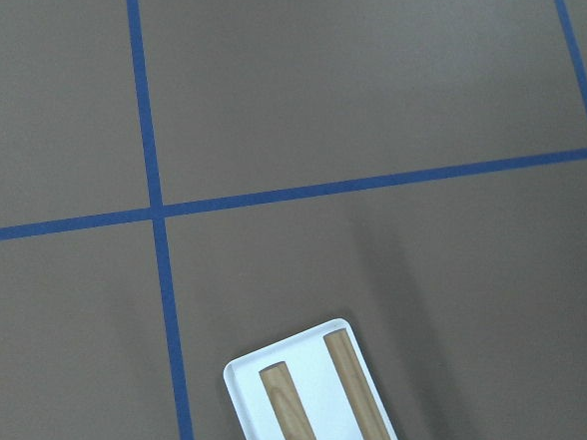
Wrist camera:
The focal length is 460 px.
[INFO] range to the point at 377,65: 41.9 cm
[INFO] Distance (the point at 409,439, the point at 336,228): 17.4 cm
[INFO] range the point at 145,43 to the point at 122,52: 2.1 cm
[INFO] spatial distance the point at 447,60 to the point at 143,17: 27.3 cm
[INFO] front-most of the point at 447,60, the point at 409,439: the point at 409,439
